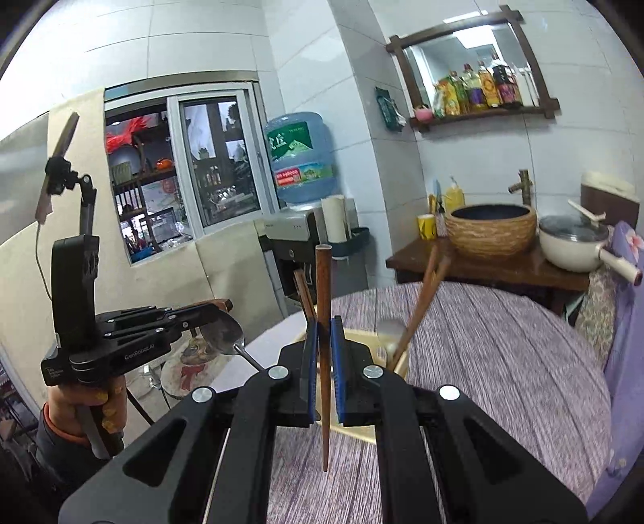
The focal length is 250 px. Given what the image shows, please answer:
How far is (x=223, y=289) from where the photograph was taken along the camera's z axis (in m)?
1.034

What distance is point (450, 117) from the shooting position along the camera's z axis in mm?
849

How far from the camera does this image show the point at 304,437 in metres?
0.301

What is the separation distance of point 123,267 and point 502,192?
1.627 meters

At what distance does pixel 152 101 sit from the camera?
726 mm

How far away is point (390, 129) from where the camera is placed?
3.047 feet

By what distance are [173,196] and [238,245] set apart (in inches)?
16.17

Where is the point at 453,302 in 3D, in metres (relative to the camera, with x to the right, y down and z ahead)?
(0.324, 0.105, 0.545)

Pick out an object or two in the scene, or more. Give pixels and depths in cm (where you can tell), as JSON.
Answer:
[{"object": "sliding window", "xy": [181, 169]}, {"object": "round table", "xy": [502, 343], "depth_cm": 36.4}]

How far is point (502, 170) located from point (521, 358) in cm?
89.7

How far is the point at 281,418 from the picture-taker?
64 millimetres

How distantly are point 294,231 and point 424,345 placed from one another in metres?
0.668

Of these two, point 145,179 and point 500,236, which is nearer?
point 500,236

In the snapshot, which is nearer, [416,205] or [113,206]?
[113,206]

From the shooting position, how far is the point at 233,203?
110.6 cm

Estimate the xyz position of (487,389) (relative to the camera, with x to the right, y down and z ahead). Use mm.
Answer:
(261, 203, 288)

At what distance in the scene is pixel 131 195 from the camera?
847mm

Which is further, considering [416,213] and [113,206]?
[416,213]
